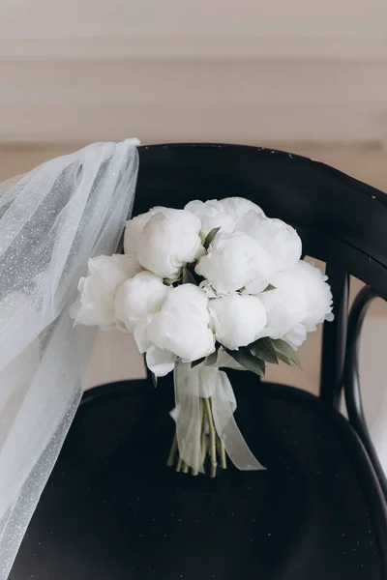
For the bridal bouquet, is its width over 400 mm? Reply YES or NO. NO
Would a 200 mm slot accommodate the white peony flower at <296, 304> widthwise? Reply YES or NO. YES
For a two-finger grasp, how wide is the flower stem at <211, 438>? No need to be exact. Edge to edge, the flower stem at <211, 438> spans 6 mm.
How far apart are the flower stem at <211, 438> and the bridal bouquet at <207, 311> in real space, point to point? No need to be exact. Measured in 3D, the distance from the flower stem at <211, 438> to the bridal bouquet at <207, 311> is 250 mm.
